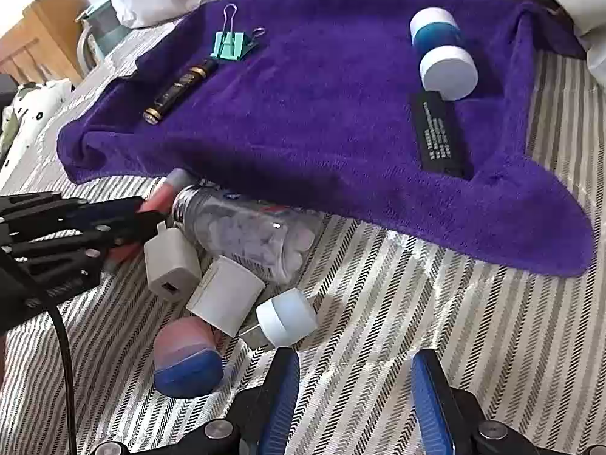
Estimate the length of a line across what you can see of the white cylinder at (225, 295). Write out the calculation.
True span ≈ 3.1 cm
Edges: (208, 324), (243, 267)
Span in pixels = √((243 − 208)² + (324 − 267)²) = 67 px
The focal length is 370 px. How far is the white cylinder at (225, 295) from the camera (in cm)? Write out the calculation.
Distance = focal length × true span / span in pixels = 370 × 3.1 / 67 = 17.1 cm
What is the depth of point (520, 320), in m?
0.162
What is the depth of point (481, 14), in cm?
23.7
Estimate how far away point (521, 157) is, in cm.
15.3
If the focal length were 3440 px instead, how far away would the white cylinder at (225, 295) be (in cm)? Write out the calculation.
Distance = focal length × true span / span in pixels = 3440 × 3.1 / 67 = 159.2 cm
